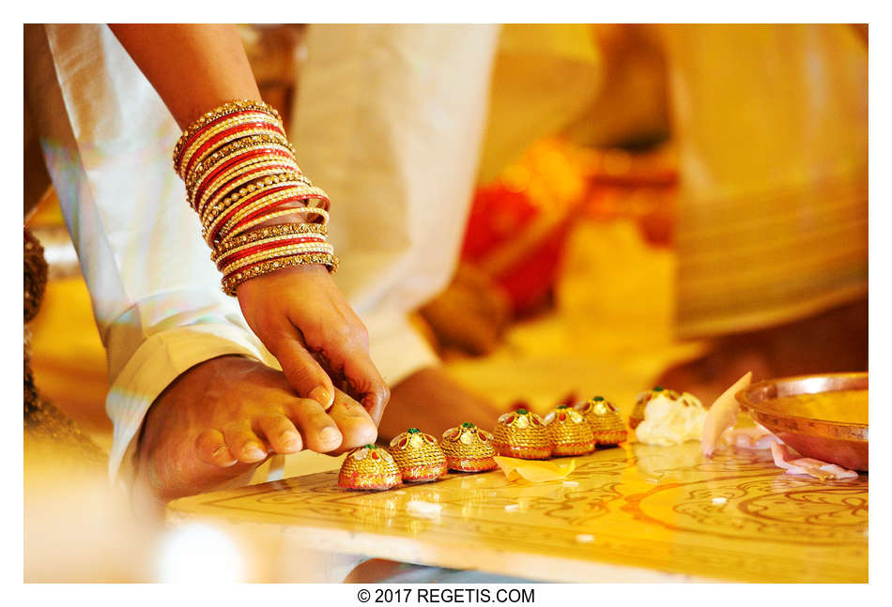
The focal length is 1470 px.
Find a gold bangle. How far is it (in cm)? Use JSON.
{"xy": [258, 203], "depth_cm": 77.6}
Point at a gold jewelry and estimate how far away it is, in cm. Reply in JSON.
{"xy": [278, 265], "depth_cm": 77.4}
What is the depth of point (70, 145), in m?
0.898
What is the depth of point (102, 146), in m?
0.897
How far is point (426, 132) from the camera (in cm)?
114.2
